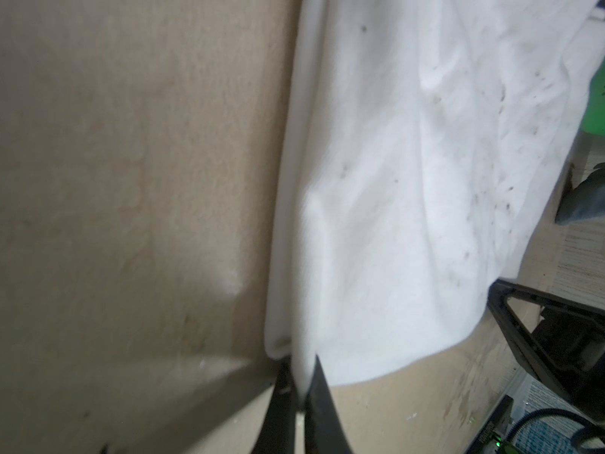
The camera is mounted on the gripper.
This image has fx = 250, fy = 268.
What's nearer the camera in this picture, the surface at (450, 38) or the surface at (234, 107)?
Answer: The surface at (234, 107).
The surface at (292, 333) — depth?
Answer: About 8 cm.
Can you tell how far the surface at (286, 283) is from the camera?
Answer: About 8 cm.
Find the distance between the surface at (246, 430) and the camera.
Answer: About 10 cm.
